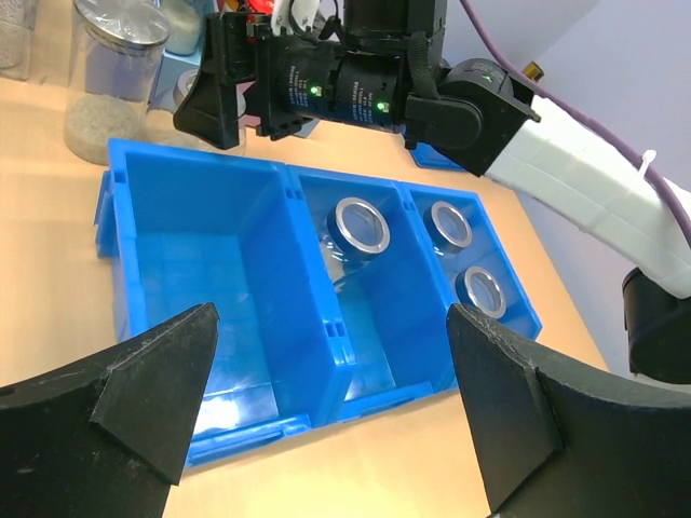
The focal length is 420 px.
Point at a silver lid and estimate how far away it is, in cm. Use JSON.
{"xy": [131, 24], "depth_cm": 32.6}
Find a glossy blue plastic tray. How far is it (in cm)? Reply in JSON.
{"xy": [200, 227], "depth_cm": 43.0}
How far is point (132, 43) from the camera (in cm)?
32.1
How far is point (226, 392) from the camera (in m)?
0.379
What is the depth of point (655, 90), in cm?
74.6
